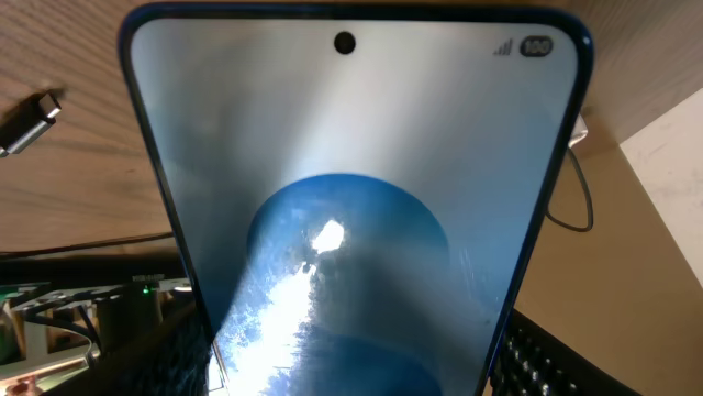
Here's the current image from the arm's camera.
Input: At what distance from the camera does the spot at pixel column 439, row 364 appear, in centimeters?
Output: The camera is 9.3 centimeters from the spot at pixel column 439, row 364.
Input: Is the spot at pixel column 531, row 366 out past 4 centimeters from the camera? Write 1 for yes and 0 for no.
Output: 1
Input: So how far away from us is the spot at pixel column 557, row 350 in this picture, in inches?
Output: About 2.7 inches from the camera.
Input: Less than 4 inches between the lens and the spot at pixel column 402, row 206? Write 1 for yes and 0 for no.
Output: 1
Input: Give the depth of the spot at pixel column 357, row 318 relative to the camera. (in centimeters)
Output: Depth: 8.8 centimeters.
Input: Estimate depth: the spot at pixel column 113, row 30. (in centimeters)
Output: I'd estimate 12.2 centimeters.
